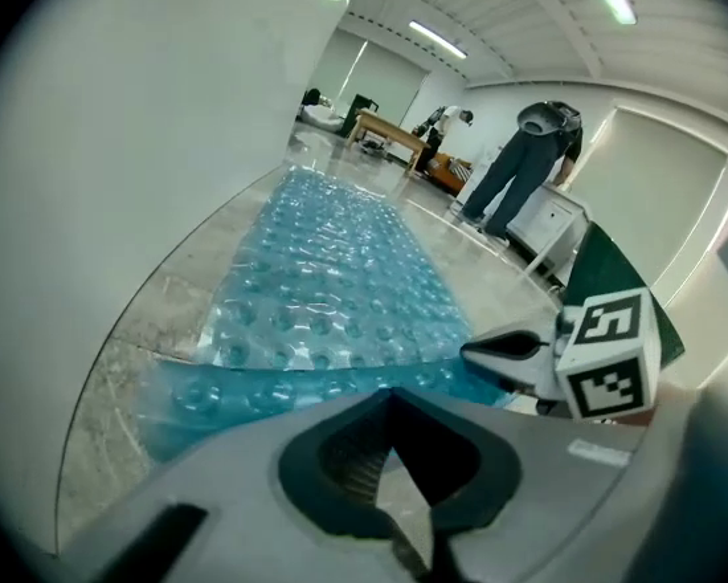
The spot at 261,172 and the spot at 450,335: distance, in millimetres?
596 millimetres
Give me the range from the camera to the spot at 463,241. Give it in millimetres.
844 millimetres
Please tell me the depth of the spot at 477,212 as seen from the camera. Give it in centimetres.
167.8 centimetres
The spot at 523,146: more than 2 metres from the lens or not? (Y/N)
N
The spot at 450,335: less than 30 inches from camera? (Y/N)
Y
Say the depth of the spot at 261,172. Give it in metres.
0.476 metres
